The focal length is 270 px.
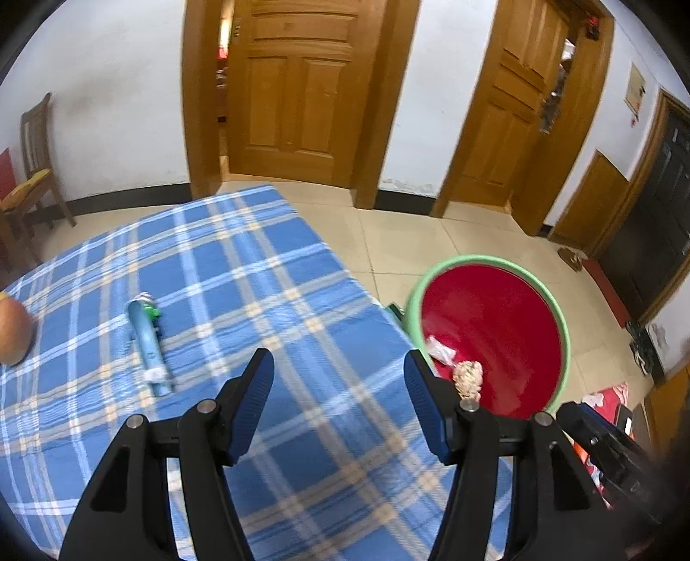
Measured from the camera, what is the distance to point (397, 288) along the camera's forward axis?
103.7cm

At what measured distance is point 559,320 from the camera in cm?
27.3

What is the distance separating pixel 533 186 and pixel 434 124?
1078 mm

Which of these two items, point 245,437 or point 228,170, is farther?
point 228,170

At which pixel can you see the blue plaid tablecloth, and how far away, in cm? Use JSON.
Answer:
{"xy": [242, 276], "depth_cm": 24.0}

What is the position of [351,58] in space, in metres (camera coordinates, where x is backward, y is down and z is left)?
(-0.942, -1.106, -0.048)

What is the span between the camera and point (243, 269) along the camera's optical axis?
24.6cm

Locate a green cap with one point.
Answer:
(152, 312)

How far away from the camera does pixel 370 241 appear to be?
1208 mm

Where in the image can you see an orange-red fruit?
(13, 332)

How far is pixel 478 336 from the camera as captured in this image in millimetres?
432

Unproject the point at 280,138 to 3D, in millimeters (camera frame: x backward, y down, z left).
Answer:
(-1306, -828, 344)

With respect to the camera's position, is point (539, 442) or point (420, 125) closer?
point (539, 442)

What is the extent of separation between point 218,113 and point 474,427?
1.762 metres

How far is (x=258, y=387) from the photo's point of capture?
9.5 centimetres

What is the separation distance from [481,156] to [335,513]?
1.881 metres

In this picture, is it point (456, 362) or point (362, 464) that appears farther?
point (456, 362)

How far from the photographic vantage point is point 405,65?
808 millimetres

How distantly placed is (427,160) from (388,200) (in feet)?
1.012

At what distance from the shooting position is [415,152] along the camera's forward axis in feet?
3.785
